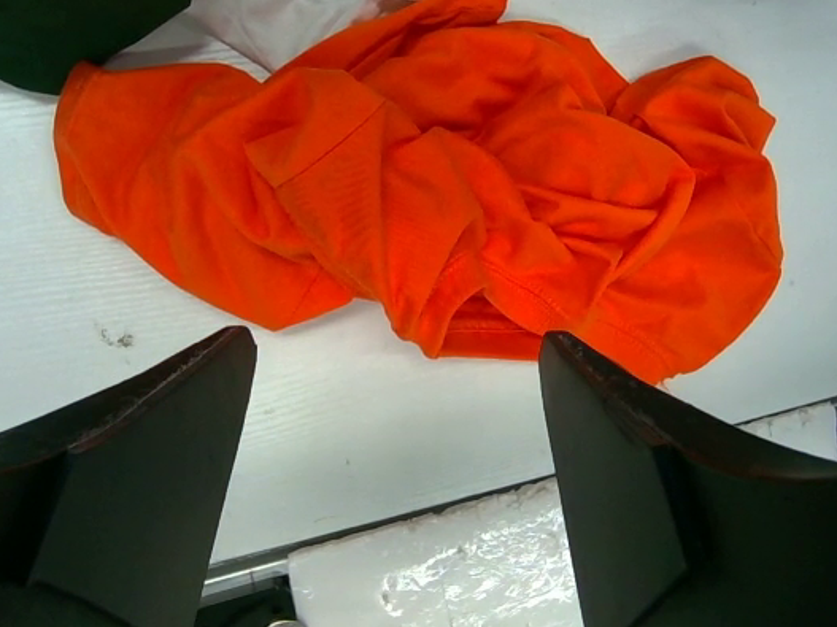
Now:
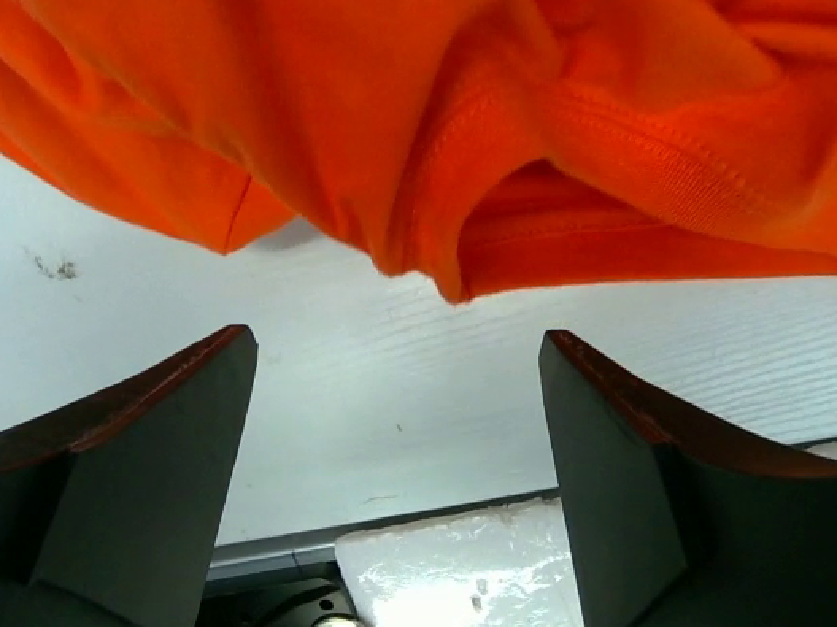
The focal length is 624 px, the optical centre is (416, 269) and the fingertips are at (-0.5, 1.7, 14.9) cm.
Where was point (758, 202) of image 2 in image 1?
[565, 319]
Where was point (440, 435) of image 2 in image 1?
[373, 467]
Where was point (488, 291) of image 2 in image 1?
[446, 355]
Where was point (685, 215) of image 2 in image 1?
[532, 323]
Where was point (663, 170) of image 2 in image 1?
[522, 300]
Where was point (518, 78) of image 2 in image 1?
[475, 250]
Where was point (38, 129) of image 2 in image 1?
[197, 246]
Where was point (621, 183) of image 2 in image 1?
[505, 305]
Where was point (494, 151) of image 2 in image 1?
[467, 281]
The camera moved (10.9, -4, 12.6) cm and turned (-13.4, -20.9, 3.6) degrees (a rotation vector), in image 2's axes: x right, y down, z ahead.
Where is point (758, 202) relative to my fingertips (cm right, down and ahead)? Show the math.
In image 1: (565, 319)
Lens distortion: small
Corrected for the turn = (565, 319) rotated by (13.4, 20.9, -3.6) degrees = (845, 147)
Shift in x = 845 − 758 = 87 px
Pixels from centre = 845 − 416 = 429 px
Depth = (focal length × move right − pixels from centre × move ahead) / shift = (624 × 10.9 − 429 × 12.6) / 87 = (6801.6 − 5405.4) / 87 = 1396.2 / 87 = 16.0 cm
Right of the camera ≈ 8.9 cm
Down from the camera ≈ -1.8 cm
Offset = (right, down, depth) − fingertips = (8.9, -1.8, 16.0) − (-0.5, 1.7, 14.9) = (9.4, -3.5, 1.1) cm
Is that point where the fingertips would close? no
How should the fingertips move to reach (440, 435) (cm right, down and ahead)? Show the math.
In image 1: (373, 467)
Lens distortion: small
Corrected for the turn = (373, 467) rotated by (13.4, 20.9, -3.6) degrees = (612, 314)
Shift in x = 612 − 440 = 172 px
Pixels from centre = 612 − 416 = 196 px
Depth = (focal length × move right − pixels from centre × move ahead) / shift = (624 × 10.9 − 196 × 12.6) / 172 = (6801.6 − 2469.6) / 172 = 4332 / 172 = 25.2 cm
Right of the camera = (x − centre x) × depth / focal length = (440 − 416) × 25.2 / 624 = 1.0 cm
Down from the camera = (y − centre y) × depth / focal length = (435 − 269) × 25.2 / 624 = 6.7 cm
Offset = (right, down, depth) − fingertips = (1.0, 6.7, 25.2) − (-0.5, 1.7, 14.9) = (1.5, 5.0, 10.3) cm
Is that point where the fingertips would close? no
